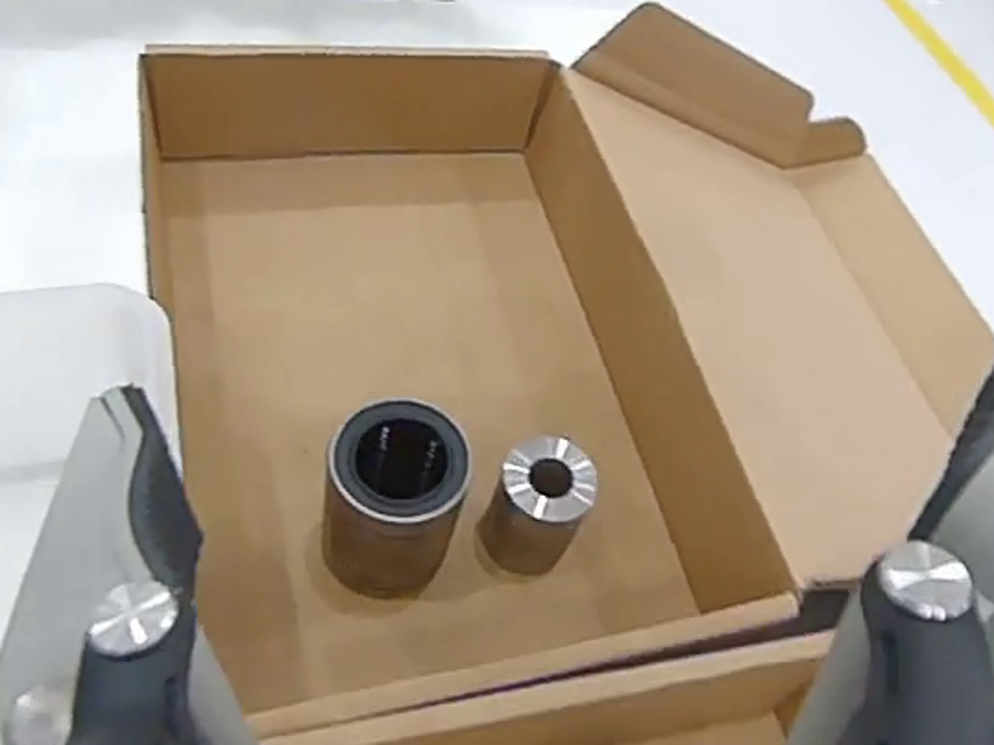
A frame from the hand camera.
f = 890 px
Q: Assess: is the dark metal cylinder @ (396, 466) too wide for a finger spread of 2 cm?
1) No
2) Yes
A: 2) Yes
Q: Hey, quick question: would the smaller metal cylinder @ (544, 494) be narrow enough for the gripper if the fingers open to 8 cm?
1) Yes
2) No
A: 1) Yes
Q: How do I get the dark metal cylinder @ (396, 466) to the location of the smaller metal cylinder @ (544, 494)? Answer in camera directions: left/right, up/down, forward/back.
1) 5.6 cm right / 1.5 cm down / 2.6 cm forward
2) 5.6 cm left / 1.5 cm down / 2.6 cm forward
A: 1) 5.6 cm right / 1.5 cm down / 2.6 cm forward
